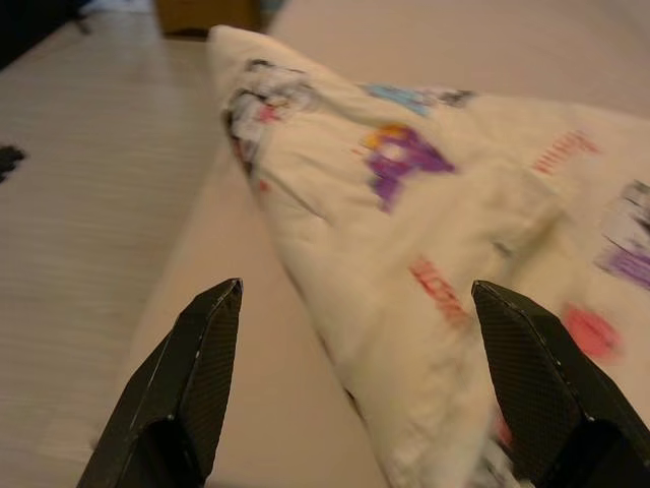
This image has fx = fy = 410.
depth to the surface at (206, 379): 3in
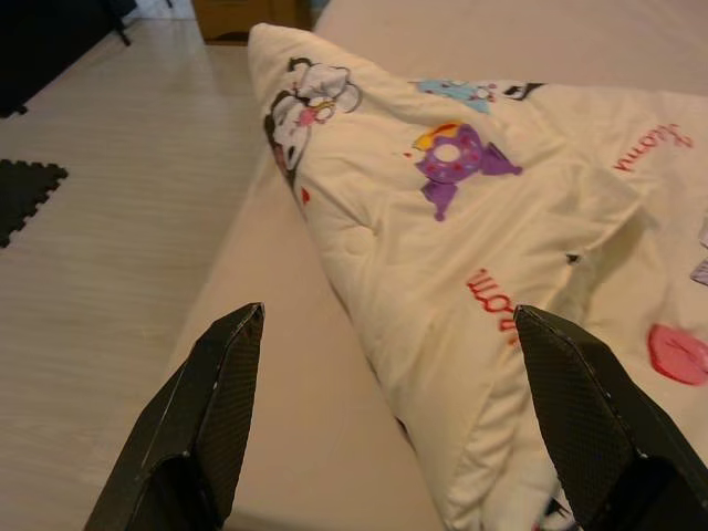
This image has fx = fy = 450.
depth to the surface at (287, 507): 17in
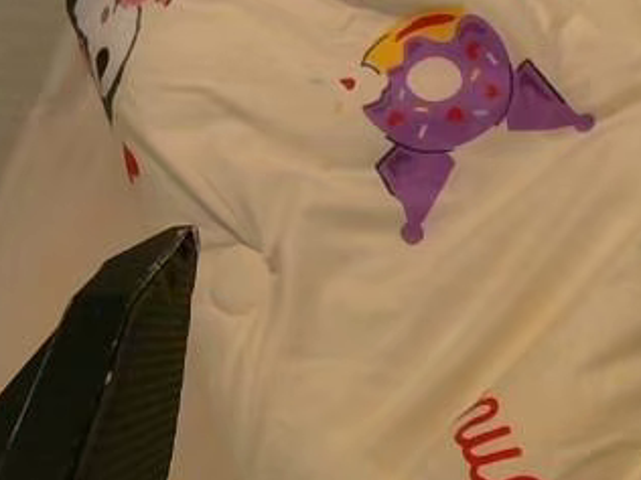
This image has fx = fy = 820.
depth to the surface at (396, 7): 18in
